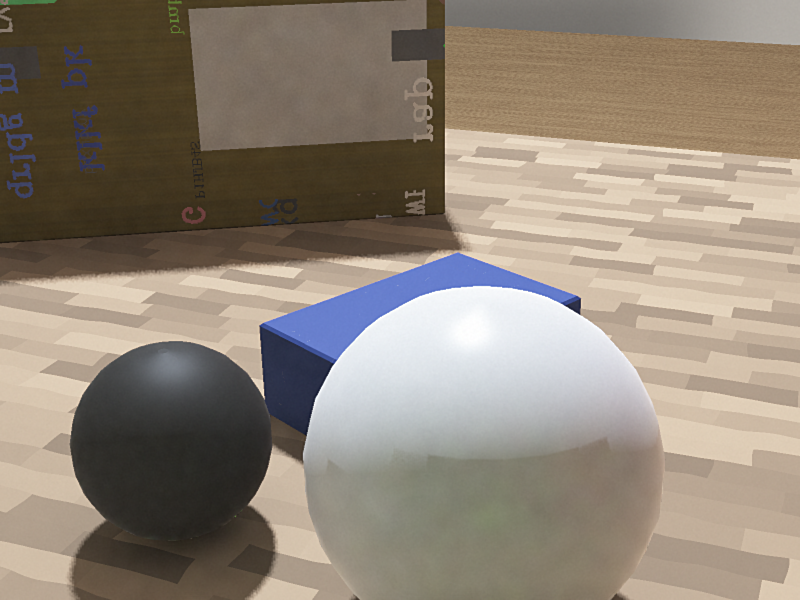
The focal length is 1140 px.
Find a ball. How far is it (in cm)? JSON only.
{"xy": [483, 454], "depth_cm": 18.1}
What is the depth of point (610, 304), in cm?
36.2
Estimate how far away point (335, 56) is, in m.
0.412
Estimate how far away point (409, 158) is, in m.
0.431
